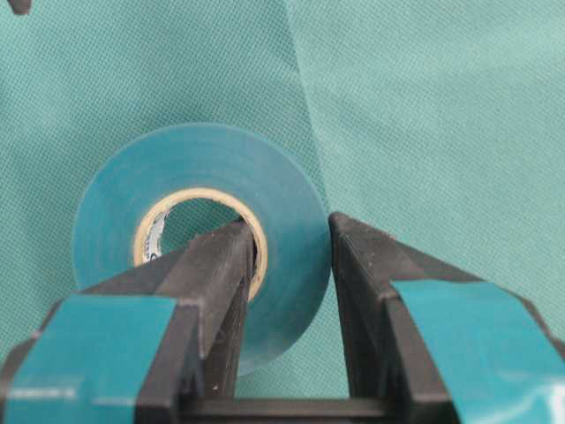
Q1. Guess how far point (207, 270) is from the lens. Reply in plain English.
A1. The z-distance from the camera to point (207, 270) is 11.2 centimetres.

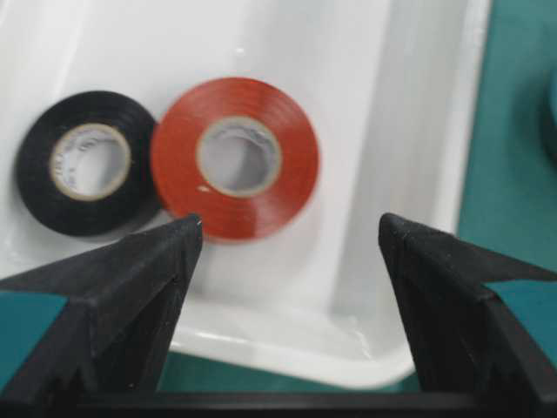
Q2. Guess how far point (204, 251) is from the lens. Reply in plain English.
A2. The z-distance from the camera to point (204, 251) is 26.0 centimetres.

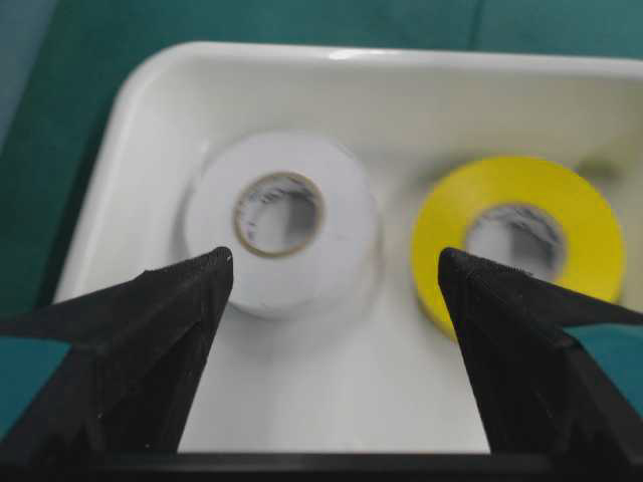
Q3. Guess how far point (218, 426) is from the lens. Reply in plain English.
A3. The z-distance from the camera to point (218, 426) is 24.1 centimetres.

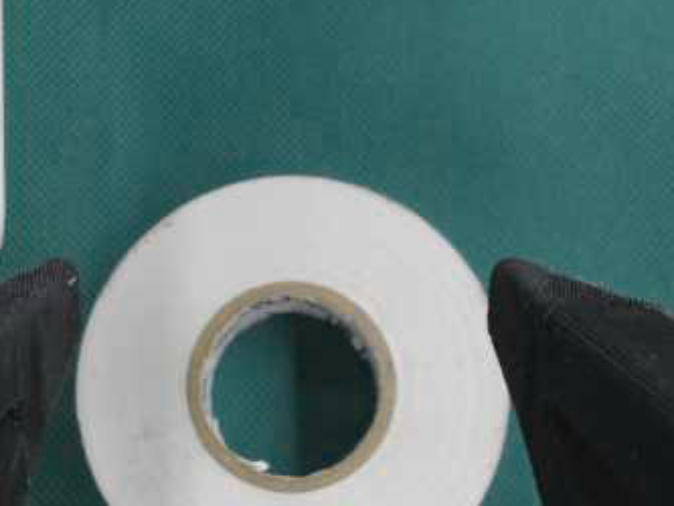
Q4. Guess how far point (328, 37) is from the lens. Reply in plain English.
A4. The z-distance from the camera to point (328, 37) is 25.8 centimetres.

